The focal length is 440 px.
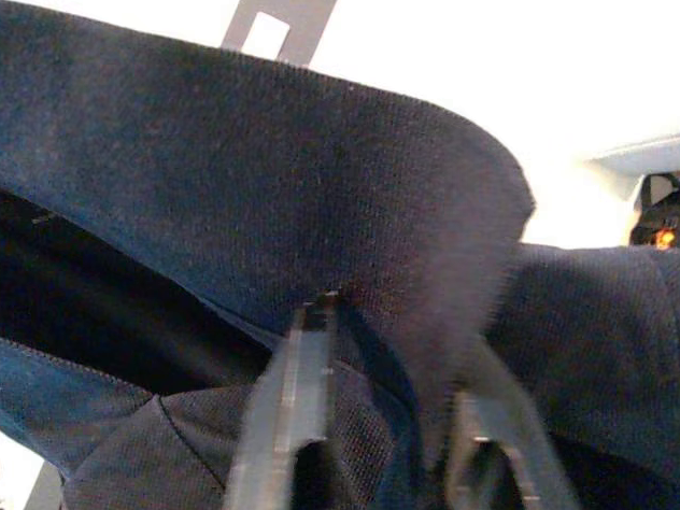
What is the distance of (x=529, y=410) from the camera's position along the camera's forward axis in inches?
2.79

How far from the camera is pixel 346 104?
8.6cm

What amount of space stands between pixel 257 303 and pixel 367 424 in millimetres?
37

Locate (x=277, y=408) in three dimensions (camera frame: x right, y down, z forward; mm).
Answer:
(-10, 24, 69)

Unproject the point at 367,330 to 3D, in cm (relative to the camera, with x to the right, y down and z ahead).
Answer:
(0.6, 1.6, 9.3)

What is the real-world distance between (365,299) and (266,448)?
0.036 metres

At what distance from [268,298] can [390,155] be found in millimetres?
44

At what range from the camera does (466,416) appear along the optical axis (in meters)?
0.070

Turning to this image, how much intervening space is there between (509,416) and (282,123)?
0.069 m

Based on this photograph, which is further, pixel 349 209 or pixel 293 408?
pixel 349 209

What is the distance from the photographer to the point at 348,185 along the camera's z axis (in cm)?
9.2

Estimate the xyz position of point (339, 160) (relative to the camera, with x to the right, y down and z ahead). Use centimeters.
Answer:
(0.0, -2.0, 9.1)

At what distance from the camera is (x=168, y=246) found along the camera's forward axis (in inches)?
3.79

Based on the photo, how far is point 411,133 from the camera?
0.081 m

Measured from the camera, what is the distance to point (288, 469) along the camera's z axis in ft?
0.204

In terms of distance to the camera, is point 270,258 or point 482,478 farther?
point 270,258

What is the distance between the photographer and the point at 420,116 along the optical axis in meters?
0.080

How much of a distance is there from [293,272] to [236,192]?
0.023 metres

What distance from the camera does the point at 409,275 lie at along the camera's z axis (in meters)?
0.094

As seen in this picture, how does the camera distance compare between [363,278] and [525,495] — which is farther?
[363,278]
